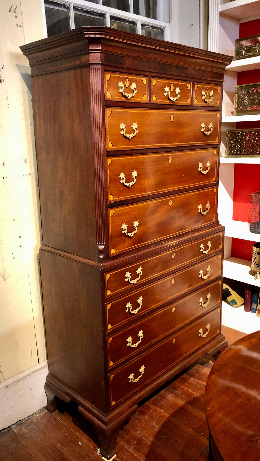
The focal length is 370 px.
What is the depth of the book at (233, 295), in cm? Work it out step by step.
Opposite edges: (222, 285), (243, 303)
Physical size ≈ 22.6 cm
Size in pixels = √((243 - 222)² + (303 - 285)²) = 28 px
Distance = focal length × physical size / size in pixels = 370 × 22.6 / 28 = 298.6 cm
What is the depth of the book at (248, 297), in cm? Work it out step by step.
Opposite edges: (248, 284), (247, 312)
Physical size ≈ 21.9 cm
Size in pixels = √((248 - 247)² + (312 - 284)²) = 28 px
Distance = focal length × physical size / size in pixels = 370 × 21.9 / 28 = 289.4 cm
